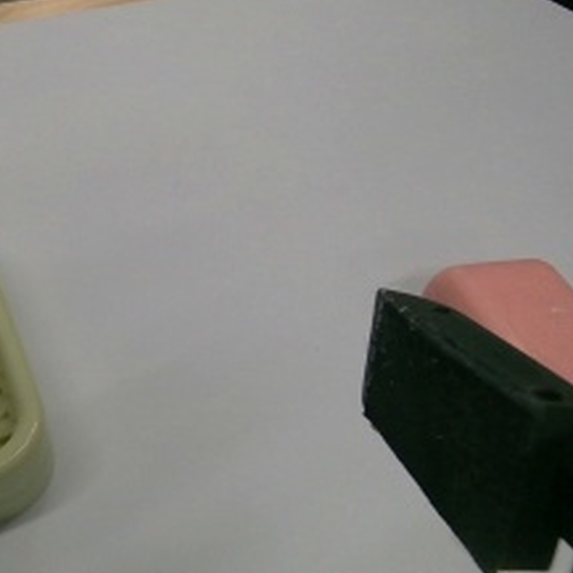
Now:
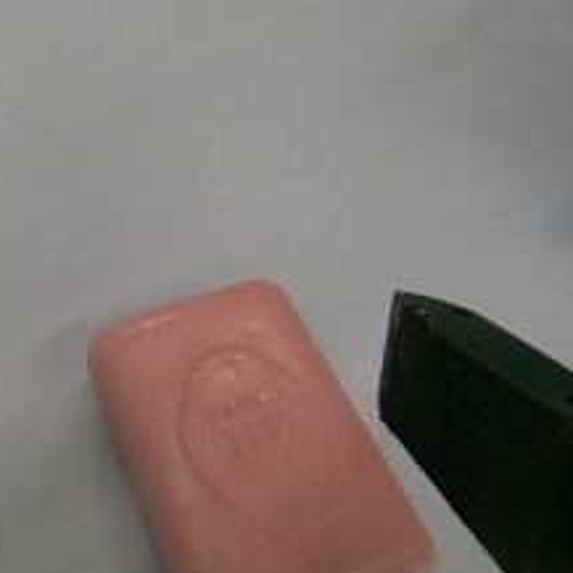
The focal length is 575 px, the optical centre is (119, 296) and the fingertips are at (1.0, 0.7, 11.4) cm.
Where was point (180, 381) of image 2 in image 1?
[501, 299]
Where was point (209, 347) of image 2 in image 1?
[511, 287]
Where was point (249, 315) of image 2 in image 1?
[531, 275]
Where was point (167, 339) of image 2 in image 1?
[487, 277]
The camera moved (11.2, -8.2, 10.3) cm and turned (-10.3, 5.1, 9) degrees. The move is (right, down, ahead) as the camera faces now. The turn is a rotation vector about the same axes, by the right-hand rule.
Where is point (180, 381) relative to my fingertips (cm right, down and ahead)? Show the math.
Same point in image 1: (501, 299)
Lens distortion: small
With the camera's turn undone = (501, 299) rotated by (10.3, -5.1, -9) degrees = (427, 143)
Shift in x = 427 − 180 = 247 px
Pixels from centre = 427 − 119 = 308 px
Depth = (focal length × move right − pixels from centre × move ahead) ÷ shift = (575 × 11.2 − 308 × 10.3) ÷ 247 = (6440 − 3172.4) ÷ 247 = 3267.6 ÷ 247 = 13.2 cm
Right of the camera = (x − centre x) × depth ÷ focal length = (180 − 119) × 13.2 ÷ 575 = 1.4 cm
Down from the camera = (y − centre y) × depth ÷ focal length = (381 − 296) × 13.2 ÷ 575 = 2.0 cm
Offset = (right, down, depth) − fingertips = (1.4, 2.0, 13.2) − (1.0, 0.7, 11.4) = (0.4, 1.3, 1.8) cm
If I closed now, would that point be between the fingertips? maybe
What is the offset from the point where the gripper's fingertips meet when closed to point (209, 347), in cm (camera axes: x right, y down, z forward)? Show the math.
Same point in image 1: (511, 287)
Lens distortion: small
With the camera's turn undone = (511, 287) rotated by (10.3, -5.1, -9) degrees = (436, 130)
Shift in x = 436 − 209 = 227 px
Pixels from centre = 436 − 119 = 317 px
Depth = (focal length × move right − pixels from centre × move ahead) ÷ shift = (575 × 11.2 − 317 × 10.3) ÷ 227 = (6440 − 3265.1) ÷ 227 = 3174.9 ÷ 227 = 14.0 cm
Right of the camera = (x − centre x) × depth ÷ focal length = (209 − 119) × 14.0 ÷ 575 = 2.2 cm
Down from the camera = (y − centre y) × depth ÷ focal length = (347 − 296) × 14.0 ÷ 575 = 1.2 cm
Offset = (right, down, depth) − fingertips = (2.2, 1.2, 14.0) − (1.0, 0.7, 11.4) = (1.2, 0.5, 2.6) cm
If I closed now, would that point be between the fingertips? no
